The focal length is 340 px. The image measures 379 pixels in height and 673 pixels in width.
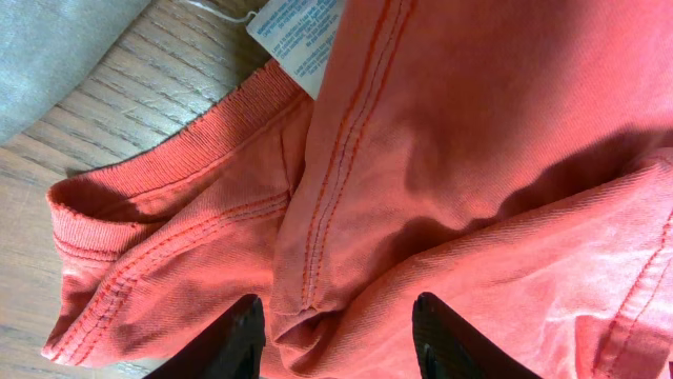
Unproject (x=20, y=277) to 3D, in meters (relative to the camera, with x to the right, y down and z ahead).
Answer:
(-0.118, 0.032, 0.125)

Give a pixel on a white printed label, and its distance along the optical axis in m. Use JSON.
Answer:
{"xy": [296, 37], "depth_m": 0.104}

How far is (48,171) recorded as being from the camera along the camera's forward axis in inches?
4.41

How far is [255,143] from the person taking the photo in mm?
115

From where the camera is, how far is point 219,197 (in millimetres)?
115

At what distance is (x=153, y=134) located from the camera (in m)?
0.113

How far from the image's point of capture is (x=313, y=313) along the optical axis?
0.134 m

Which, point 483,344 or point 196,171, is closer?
point 483,344

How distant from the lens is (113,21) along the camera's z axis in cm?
8.5

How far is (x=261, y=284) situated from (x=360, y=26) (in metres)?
0.098

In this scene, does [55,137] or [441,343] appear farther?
[55,137]

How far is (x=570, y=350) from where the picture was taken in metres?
0.172

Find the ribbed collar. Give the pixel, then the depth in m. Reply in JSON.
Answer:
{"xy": [159, 170], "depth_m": 0.117}

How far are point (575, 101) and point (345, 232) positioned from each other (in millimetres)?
87

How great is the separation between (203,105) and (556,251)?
0.464 ft

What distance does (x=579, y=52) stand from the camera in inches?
4.06

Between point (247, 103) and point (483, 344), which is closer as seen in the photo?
point (483, 344)

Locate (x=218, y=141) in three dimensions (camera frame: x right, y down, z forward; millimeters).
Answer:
(-41, -16, 116)

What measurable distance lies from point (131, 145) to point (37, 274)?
0.212 ft
